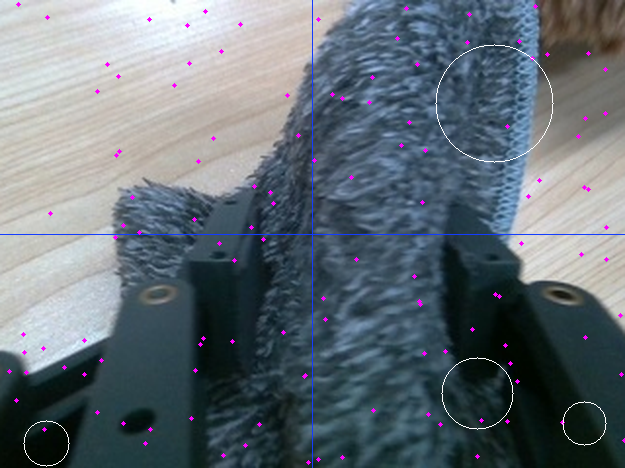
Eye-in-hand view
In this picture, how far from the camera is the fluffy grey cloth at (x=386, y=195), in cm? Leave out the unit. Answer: 8.0
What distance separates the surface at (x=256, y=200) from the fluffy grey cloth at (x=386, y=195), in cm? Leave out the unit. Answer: 3.8
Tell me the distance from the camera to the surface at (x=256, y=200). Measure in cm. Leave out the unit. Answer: 10.6
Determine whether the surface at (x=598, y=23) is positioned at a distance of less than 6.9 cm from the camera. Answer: no
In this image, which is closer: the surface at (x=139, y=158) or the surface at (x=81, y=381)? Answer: surface at (x=81, y=381)
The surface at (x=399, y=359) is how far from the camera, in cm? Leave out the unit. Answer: 6.7
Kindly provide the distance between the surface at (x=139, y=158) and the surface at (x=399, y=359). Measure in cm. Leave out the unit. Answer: 11.6
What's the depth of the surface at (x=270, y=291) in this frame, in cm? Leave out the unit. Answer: 9.7
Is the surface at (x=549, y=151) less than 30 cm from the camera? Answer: yes
